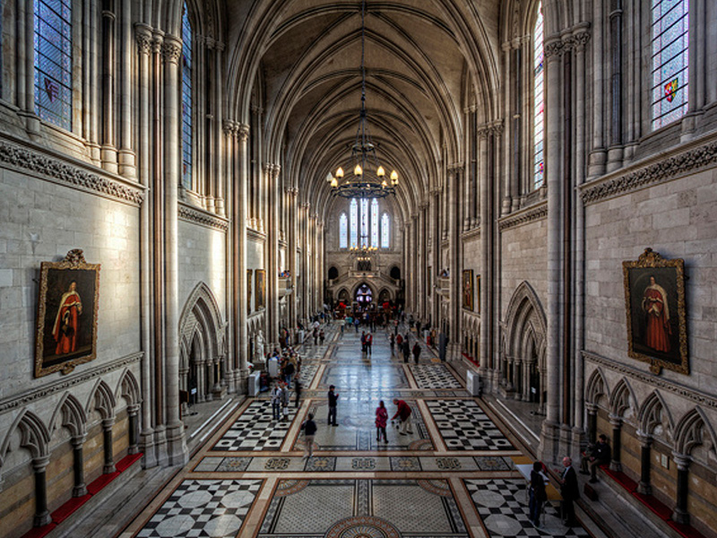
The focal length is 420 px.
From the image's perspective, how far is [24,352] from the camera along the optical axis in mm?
6082

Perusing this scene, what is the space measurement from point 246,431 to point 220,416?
1.41m

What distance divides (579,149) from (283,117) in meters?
17.5

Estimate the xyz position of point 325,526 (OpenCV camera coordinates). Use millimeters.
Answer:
(-566, 4461, 7238)

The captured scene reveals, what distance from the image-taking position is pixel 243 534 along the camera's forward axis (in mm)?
7039

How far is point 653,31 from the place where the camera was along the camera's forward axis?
8000 millimetres

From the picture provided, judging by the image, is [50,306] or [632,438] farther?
[632,438]

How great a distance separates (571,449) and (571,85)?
330 inches

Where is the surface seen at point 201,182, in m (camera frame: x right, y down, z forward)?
(-5.18, -2.85, 13.78)

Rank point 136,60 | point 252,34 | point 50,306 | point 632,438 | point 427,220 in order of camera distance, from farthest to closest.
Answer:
point 427,220, point 252,34, point 136,60, point 632,438, point 50,306

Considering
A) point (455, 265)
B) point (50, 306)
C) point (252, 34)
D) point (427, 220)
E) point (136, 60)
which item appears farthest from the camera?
point (427, 220)

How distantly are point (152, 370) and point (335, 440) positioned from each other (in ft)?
16.0

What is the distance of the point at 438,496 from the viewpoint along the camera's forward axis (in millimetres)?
8281

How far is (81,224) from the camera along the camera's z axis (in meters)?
7.38

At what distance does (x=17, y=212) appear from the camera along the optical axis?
603 centimetres

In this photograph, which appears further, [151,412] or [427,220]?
[427,220]

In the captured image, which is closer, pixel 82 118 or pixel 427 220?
pixel 82 118

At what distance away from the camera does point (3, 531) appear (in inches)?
227

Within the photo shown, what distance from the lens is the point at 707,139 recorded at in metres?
5.80

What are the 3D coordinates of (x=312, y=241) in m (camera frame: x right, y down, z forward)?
(-4.66, -2.76, 42.25)

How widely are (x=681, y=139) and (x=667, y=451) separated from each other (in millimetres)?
5087

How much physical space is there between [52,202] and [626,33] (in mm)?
11246

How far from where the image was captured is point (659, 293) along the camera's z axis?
21.7ft
